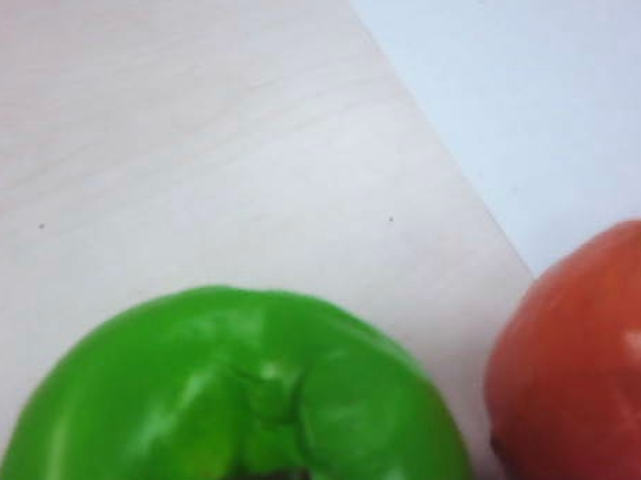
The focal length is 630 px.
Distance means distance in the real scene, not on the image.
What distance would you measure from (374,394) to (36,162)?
5.97 inches

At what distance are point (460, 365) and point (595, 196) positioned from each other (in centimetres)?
7.6

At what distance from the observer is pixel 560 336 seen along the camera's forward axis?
0.11 meters

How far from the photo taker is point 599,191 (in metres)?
0.20

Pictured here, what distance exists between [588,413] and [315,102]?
0.15 m

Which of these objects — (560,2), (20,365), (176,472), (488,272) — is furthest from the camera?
(560,2)

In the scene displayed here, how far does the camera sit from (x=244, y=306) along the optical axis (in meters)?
0.10

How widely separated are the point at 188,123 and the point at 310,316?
0.418ft

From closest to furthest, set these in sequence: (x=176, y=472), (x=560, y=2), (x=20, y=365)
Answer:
(x=176, y=472), (x=20, y=365), (x=560, y=2)

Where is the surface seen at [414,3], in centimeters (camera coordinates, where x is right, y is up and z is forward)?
(3.6, 9.2, 25.5)

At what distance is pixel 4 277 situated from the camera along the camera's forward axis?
6.86 inches

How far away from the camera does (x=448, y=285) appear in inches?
7.14

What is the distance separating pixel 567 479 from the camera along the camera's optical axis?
10.6cm

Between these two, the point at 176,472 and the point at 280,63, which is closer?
the point at 176,472

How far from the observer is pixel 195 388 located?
9.0 centimetres

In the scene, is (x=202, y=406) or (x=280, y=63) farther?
(x=280, y=63)

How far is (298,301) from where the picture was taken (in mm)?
106

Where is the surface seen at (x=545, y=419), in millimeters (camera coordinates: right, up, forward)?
(39, -31, 109)

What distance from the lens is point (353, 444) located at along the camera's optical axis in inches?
3.42

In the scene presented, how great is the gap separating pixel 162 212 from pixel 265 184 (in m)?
0.03

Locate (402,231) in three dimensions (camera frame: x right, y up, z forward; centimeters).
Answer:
(2.4, 0.2, 19.1)

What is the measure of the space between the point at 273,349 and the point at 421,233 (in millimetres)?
103

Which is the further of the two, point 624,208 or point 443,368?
point 624,208
